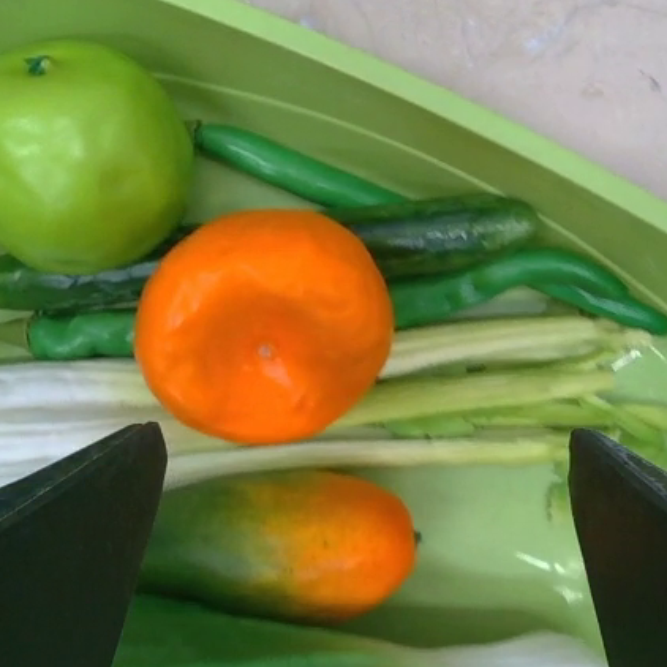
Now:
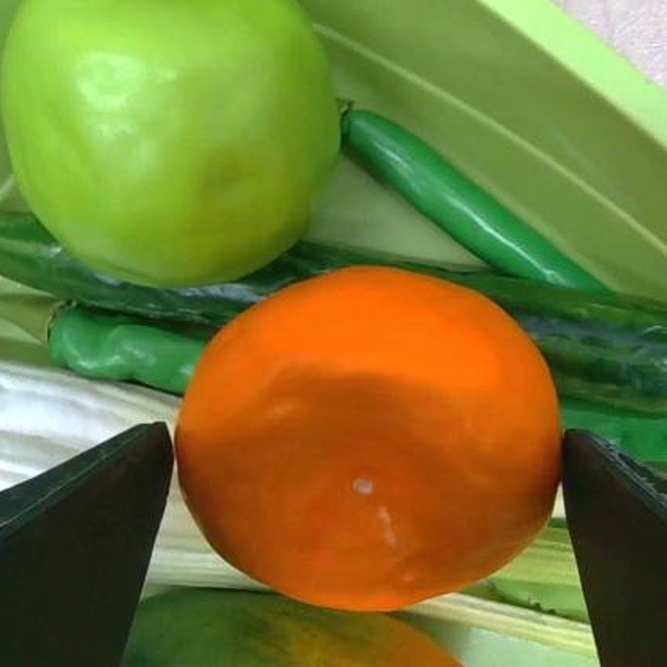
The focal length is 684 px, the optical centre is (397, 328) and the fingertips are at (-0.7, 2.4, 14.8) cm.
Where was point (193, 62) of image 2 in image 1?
[74, 112]
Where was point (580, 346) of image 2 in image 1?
[388, 237]
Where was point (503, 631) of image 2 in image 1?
[412, 463]
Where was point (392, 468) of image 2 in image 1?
[280, 335]
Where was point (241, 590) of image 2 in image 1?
[212, 478]
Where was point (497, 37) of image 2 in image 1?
[278, 54]
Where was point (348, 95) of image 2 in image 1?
[195, 117]
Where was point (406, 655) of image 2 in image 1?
[336, 486]
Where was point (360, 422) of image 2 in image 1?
[250, 311]
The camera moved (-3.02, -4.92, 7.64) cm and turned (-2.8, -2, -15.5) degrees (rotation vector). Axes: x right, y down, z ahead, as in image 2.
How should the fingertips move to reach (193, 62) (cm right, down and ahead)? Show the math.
In image 1: (74, 112)
Lens distortion: small
With the camera's turn undone = (74, 112) rotated by (2.8, 2, 15.5) degrees = (170, 2)
Disparity in y = 2 − 62 = -60 px
Pixels from centre = 2 − 328 = -326 px
Depth = (focal length × move down − pixels from centre × move ahead) ÷ disparity = (684 × (-4.92) − (-326) × 7.64) ÷ (-60) = (-3365.28 − (-2490.64)) ÷ (-60) = -874.64 ÷ (-60) = 14.6 cm
Right of the camera = (x − centre x) × depth ÷ focal length = (193 − 397) × 14.6 ÷ 684 = -4.4 cm
Down from the camera = (y − centre y) × depth ÷ focal length = (62 − 328) × 14.6 ÷ 684 = -5.7 cm
From the fingertips = (right, down, depth) − fingertips = (-4.4, -5.7, 14.6) − (-0.7, 2.4, 14.8) = (-3.7, -8.1, -0.2) cm
Would the fingertips close on that exact spot? no
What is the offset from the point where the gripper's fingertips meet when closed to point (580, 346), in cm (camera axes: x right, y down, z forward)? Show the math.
In image 1: (388, 237)
Lens distortion: small
With the camera's turn undone = (388, 237) rotated by (2.8, 2, 15.5) degrees = (441, 207)
Disparity in x = 441 − 580 = -139 px
Pixels from centre = 441 − 397 = 44 px
Depth = (focal length × move right − pixels from centre × move ahead) ÷ disparity = (684 × (-3.02) − 44 × 7.64) ÷ (-139) = (-2065.68 − 336.16) ÷ (-139) = -2401.84 ÷ (-139) = 17.3 cm
Right of the camera = (x − centre x) × depth ÷ focal length = (580 − 397) × 17.3 ÷ 684 = 4.6 cm
Down from the camera = (y − centre y) × depth ÷ focal length = (346 − 328) × 17.3 ÷ 684 = 0.5 cm
From the fingertips = (right, down, depth) − fingertips = (4.6, 0.5, 17.3) − (-0.7, 2.4, 14.8) = (5.3, -1.9, 2.5) cm
Would the fingertips close on that exact spot? no
